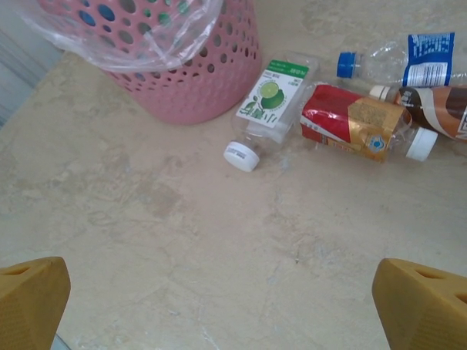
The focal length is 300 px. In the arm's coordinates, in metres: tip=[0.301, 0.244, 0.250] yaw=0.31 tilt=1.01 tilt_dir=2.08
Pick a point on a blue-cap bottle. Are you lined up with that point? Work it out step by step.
Blue-cap bottle: pixel (397, 60)
Spot straight below the gripper: (295, 314)
Gap right in the picture ≈ 0.146 m
Gap up in the picture ≈ 0.255 m
Picture right, in the arm's axes = (cos(yaw), sin(yaw)) = (cos(0.31), sin(0.31)) = (0.952, 0.305)
Picture up, in the arm's axes = (-sin(yaw), cos(yaw)) = (-0.305, 0.952)
Move = gap right × picture right + gap up × picture up = 0.146 × (0.952, 0.305) + 0.255 × (-0.305, 0.952) = (0.061, 0.287) m
New position = tip + move = (0.301, 0.244) + (0.061, 0.287) = (0.362, 0.531) m
Length of the move = √(0.061² + 0.287²) = 0.293 m
Lined up (within 0.02 m)? 0.293 ≥ 0.02, so no
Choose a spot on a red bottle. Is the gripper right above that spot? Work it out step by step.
Red bottle: pixel (351, 122)
Spot straight below the gripper: (295, 314)
Gap right in the picture ≈ 0.078 m
Gap up in the picture ≈ 0.165 m
Picture right, in the arm's axes = (cos(yaw), sin(yaw)) = (cos(0.31), sin(0.31)) = (0.952, 0.305)
Picture up, in the arm's axes = (-sin(yaw), cos(yaw)) = (-0.305, 0.952)
Move = gap right × picture right + gap up × picture up = 0.078 × (0.952, 0.305) + 0.165 × (-0.305, 0.952) = (0.024, 0.181) m
New position = tip + move = (0.301, 0.244) + (0.024, 0.181) = (0.325, 0.425) m
Length of the move = √(0.024² + 0.181²) = 0.183 m
Lined up (within 0.02 m)? 0.183 ≥ 0.02, so no
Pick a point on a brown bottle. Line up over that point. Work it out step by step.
Brown bottle: pixel (437, 106)
Spot straight below the gripper: (295, 314)
Gap right in the picture ≈ 0.159 m
Gap up in the picture ≈ 0.174 m
Picture right, in the arm's axes = (cos(yaw), sin(yaw)) = (cos(0.31), sin(0.31)) = (0.952, 0.305)
Picture up, in the arm's axes = (-sin(yaw), cos(yaw)) = (-0.305, 0.952)
Move = gap right × picture right + gap up × picture up = 0.159 × (0.952, 0.305) + 0.174 × (-0.305, 0.952) = (0.098, 0.214) m
New position = tip + move = (0.301, 0.244) + (0.098, 0.214) = (0.399, 0.458) m
Length of the move = √(0.098² + 0.214²) = 0.235 m
Lined up to begin with (within 0.02 m)? 0.235 ≥ 0.02, so no
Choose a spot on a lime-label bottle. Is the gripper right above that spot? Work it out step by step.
Lime-label bottle: pixel (271, 100)
Spot straight below the gripper: (295, 314)
Gap right in the picture ≈ 0.002 m
Gap up in the picture ≈ 0.224 m
Picture right, in the arm's axes = (cos(yaw), sin(yaw)) = (cos(0.31), sin(0.31)) = (0.952, 0.305)
Picture up, in the arm's axes = (-sin(yaw), cos(yaw)) = (-0.305, 0.952)
Move = gap right × picture right + gap up × picture up = 0.002 × (0.952, 0.305) + 0.224 × (-0.305, 0.952) = (-0.066, 0.214) m
New position = tip + move = (0.301, 0.244) + (-0.066, 0.214) = (0.235, 0.458) m
Length of the move = √((-0.066)² + 0.214²) = 0.224 m
Lined up (within 0.02 m)? 0.224 ≥ 0.02, so no
